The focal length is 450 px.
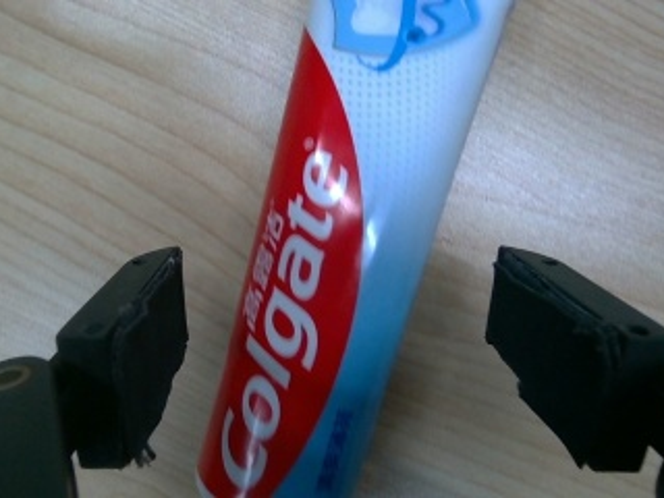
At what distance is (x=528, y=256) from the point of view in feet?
0.296

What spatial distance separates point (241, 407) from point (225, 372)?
10 millimetres

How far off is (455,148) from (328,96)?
0.030m

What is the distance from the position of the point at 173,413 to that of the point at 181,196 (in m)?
0.064

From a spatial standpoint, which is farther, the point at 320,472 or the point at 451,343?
the point at 451,343

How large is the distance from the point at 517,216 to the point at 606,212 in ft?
0.074

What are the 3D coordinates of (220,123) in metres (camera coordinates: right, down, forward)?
(-0.031, -0.035, 0.124)

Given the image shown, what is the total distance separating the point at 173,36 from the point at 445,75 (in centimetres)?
7.6

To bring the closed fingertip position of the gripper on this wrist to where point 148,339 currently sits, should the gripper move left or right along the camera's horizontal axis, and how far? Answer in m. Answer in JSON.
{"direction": "left", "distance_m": 0.031}

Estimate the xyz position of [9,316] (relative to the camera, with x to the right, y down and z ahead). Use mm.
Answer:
(-98, 21, 129)

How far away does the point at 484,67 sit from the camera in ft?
0.333

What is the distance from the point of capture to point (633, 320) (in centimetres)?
6.9

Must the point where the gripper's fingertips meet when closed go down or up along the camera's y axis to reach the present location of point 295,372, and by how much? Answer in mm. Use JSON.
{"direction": "down", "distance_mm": 19}

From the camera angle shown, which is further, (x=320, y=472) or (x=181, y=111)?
(x=181, y=111)

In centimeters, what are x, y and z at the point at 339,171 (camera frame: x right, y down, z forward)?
(0.1, -1.6, 9.3)

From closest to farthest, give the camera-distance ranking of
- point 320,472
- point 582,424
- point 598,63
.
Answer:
point 582,424 < point 320,472 < point 598,63

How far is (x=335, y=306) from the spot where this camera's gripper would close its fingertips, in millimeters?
21

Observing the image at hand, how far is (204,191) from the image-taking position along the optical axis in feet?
0.410

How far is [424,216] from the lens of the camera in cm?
9.9

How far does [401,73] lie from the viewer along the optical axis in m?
0.095

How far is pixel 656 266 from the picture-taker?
0.124m

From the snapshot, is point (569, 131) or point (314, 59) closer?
point (314, 59)

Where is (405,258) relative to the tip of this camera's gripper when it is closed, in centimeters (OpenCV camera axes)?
(1.5, -0.4, -1.5)

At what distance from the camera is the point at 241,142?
0.406 feet

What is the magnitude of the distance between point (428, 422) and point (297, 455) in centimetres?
5.0

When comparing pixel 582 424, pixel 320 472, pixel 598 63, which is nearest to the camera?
pixel 582 424

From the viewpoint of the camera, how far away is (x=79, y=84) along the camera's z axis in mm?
124
